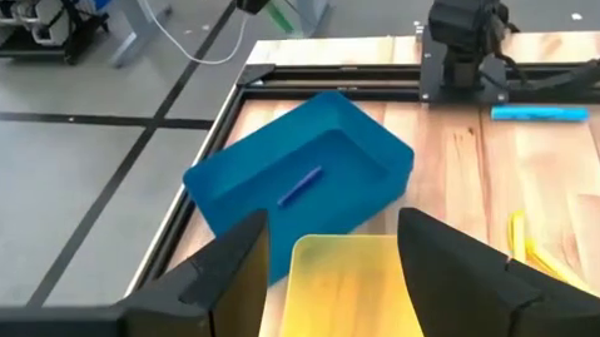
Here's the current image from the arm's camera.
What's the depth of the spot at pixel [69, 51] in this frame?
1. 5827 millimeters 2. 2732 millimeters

2

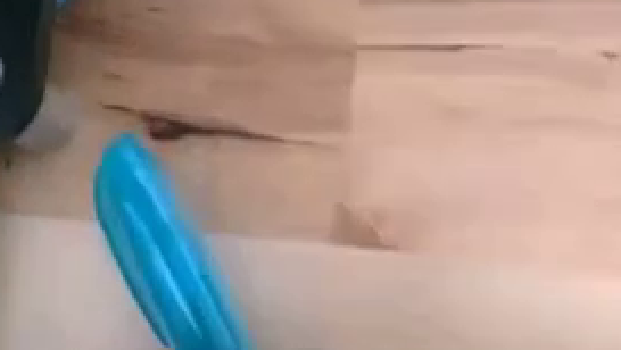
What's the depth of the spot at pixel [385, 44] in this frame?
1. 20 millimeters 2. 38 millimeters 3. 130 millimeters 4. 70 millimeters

3

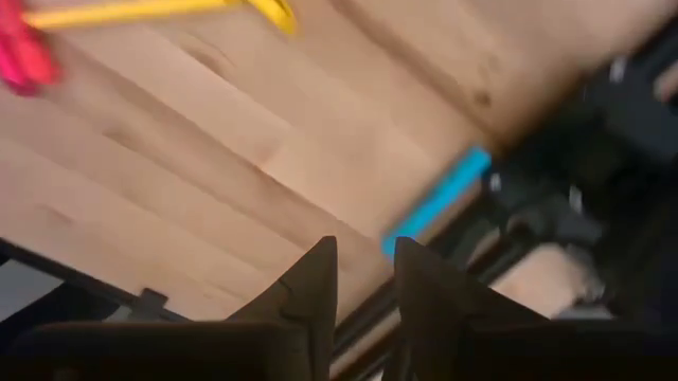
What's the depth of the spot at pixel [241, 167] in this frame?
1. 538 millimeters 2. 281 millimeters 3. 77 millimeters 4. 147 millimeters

2

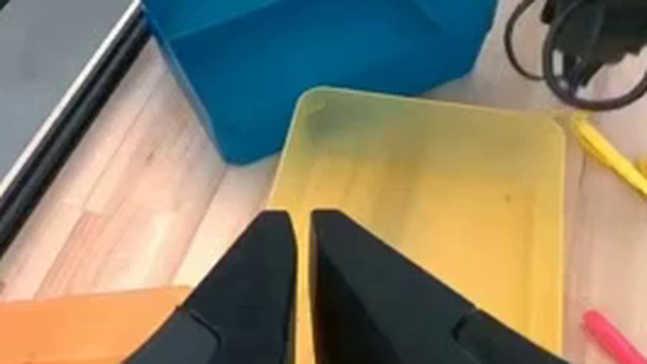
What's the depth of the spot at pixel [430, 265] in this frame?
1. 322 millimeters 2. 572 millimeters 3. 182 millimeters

2

